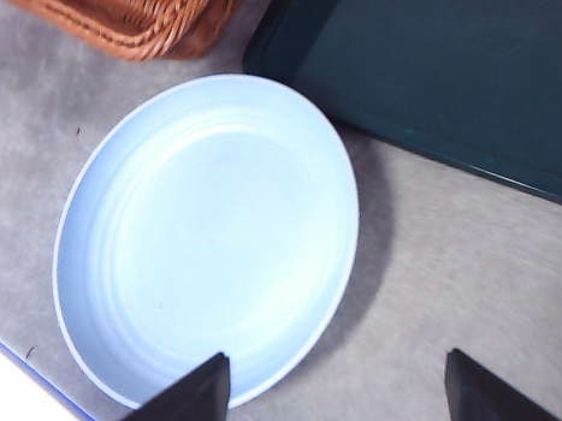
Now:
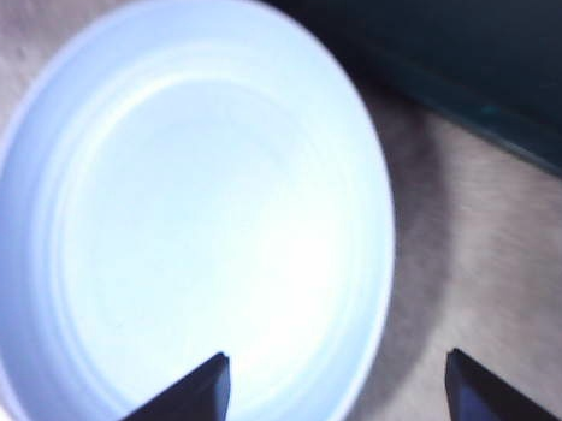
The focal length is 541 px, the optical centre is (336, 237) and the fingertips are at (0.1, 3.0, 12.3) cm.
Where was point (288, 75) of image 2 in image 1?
[286, 124]
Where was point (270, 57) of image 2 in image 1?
[274, 114]
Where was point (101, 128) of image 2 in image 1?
[146, 172]
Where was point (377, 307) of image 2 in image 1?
[346, 263]
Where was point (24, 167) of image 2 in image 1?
[87, 201]
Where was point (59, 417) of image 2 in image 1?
[115, 373]
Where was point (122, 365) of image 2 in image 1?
[160, 334]
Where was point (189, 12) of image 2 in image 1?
[219, 89]
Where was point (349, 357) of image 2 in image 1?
[328, 296]
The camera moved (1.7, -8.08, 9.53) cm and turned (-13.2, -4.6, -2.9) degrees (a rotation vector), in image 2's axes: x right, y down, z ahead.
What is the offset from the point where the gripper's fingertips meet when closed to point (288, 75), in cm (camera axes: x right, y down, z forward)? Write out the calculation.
In image 1: (286, 124)
Lens distortion: small
Without the rotation = (286, 124) rotated by (13.2, 4.6, 2.9) degrees = (337, -16)
Parallax in y = -16 - 75 = -91 px
Pixels from centre = -16 - 237 = -253 px
Depth = (focal length * move down - pixels from centre * move ahead) / parallax = (541 * (-8.08) - (-253) * 9.53) / (-91) = (-4371.28 - (-2411.09)) / (-91) = -1960.19 / (-91) = 21.5 cm
Right of the camera = (x - centre x) * depth / focal length = (288 - 336) * 21.5 / 541 = -1.9 cm
Down from the camera = (y - centre y) * depth / focal length = (75 - 237) * 21.5 / 541 = -6.4 cm
From the fingertips = (right, down, depth) - fingertips = (-1.9, -6.4, 21.5) - (0.1, 3.0, 12.3) = (-2.0, -9.4, 9.2) cm
Would the fingertips close on that exact spot? no
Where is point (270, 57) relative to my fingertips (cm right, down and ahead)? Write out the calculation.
In image 1: (274, 114)
Lens distortion: small
Without the rotation = (274, 114) rotated by (13.2, 4.6, 2.9) degrees = (325, -28)
Parallax in y = -28 - 57 = -85 px
Pixels from centre = -28 - 237 = -265 px
Depth = (focal length * move down - pixels from centre * move ahead) / parallax = (541 * (-8.08) - (-265) * 9.53) / (-85) = (-4371.28 - (-2525.45)) / (-85) = -1845.83 / (-85) = 21.7 cm
Right of the camera = (x - centre x) * depth / focal length = (270 - 336) * 21.7 / 541 = -2.6 cm
Down from the camera = (y - centre y) * depth / focal length = (57 - 237) * 21.7 / 541 = -7.2 cm
From the fingertips = (right, down, depth) - fingertips = (-2.6, -7.2, 21.7) - (0.1, 3.0, 12.3) = (-2.7, -10.2, 9.4) cm
Would the fingertips close on that exact spot? no
